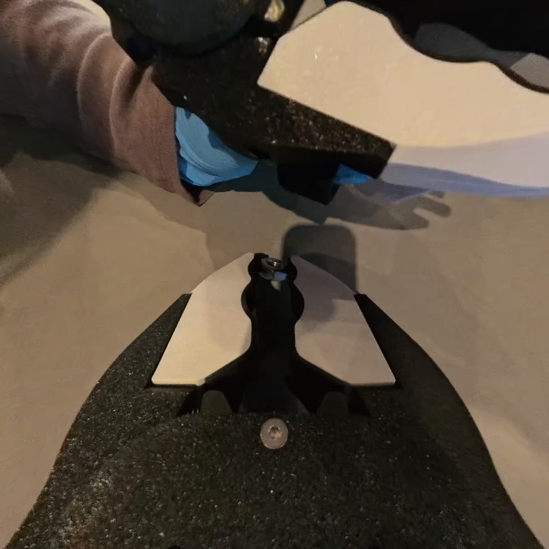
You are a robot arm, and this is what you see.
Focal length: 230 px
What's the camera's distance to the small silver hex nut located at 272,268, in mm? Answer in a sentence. That's 123 millimetres.
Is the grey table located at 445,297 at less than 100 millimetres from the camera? no
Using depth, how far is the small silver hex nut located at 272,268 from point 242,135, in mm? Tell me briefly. About 69 millimetres, straight-line.
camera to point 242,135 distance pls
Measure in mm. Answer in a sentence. It's about 64 millimetres away.
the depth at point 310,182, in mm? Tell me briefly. Roughly 86 millimetres.
